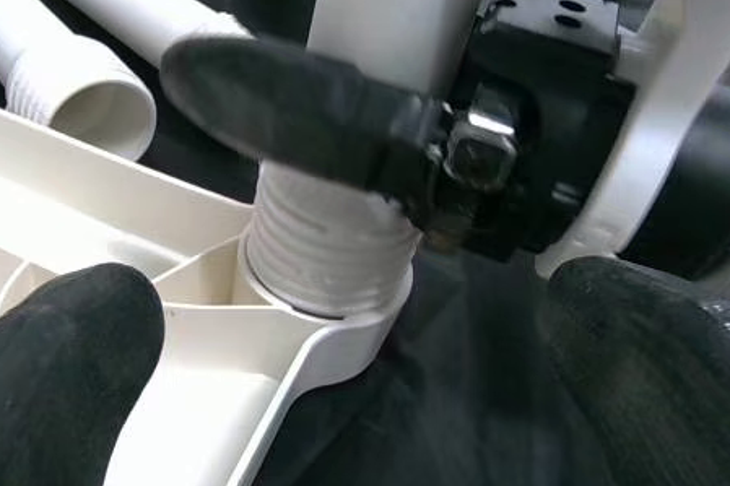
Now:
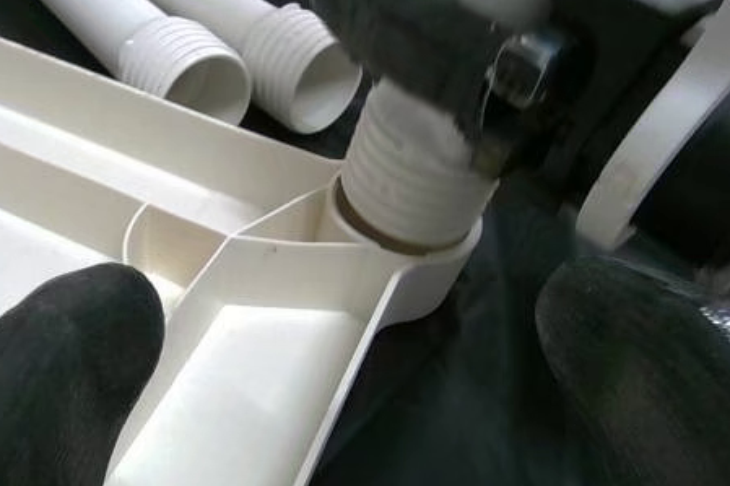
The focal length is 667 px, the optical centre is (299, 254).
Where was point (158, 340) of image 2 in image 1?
on the gripper
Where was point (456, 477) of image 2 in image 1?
out of view
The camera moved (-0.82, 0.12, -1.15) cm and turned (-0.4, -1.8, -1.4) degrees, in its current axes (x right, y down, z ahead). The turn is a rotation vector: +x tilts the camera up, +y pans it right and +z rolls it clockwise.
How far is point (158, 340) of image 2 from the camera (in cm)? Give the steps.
Same point in image 1: it moves with the camera, so can't triangulate
Depth: about 9.9 cm
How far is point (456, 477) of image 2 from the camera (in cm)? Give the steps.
Same point in image 1: out of view, so can't triangulate
Depth: about 18.9 cm
